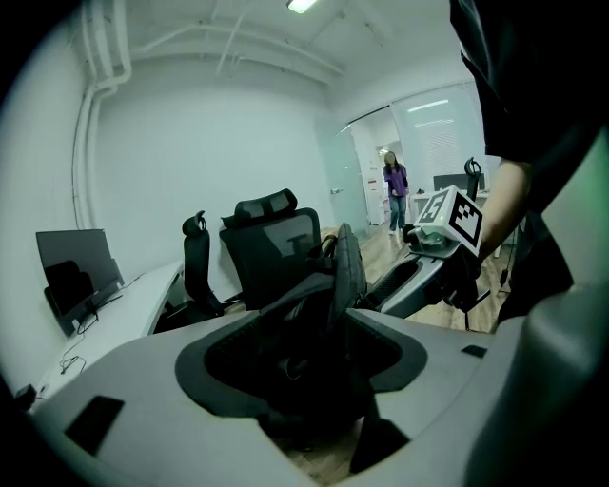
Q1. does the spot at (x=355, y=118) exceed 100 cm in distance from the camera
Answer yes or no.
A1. yes

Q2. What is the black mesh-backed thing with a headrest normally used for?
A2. Sitting at a desk

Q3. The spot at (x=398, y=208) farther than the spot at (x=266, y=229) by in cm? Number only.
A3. 157.6

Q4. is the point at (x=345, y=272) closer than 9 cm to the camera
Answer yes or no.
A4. no

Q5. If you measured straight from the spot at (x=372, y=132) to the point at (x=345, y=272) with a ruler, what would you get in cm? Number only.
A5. 386.8

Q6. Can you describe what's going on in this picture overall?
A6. This is a wide, fisheye view of a white-walled office with desks, monitors and black chairs. A dark fabric item sits in front of the camera, and someone's arm reaches in from the right beside a device with a black-and-white marker cube. Another person in a purple top stands in the background near a glass partition.

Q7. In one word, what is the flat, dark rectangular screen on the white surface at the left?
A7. Monitor

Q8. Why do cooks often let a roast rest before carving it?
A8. Resting helps the meat hold on to its juices when it is cut.

